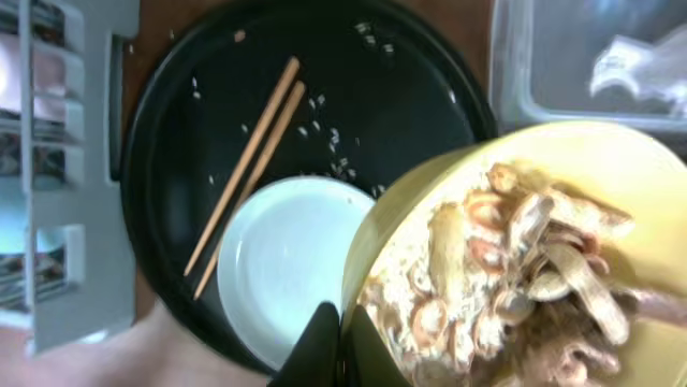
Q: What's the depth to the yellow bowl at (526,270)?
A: 115 millimetres
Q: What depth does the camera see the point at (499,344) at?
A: 116 millimetres
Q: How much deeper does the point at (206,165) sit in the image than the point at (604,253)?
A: 231 millimetres
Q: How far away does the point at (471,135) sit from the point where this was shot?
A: 290 millimetres
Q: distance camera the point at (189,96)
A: 349 millimetres
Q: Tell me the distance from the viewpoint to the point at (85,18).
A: 306 millimetres
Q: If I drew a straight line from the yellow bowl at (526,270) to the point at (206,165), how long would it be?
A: 310 millimetres
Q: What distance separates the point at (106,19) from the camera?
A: 324 millimetres
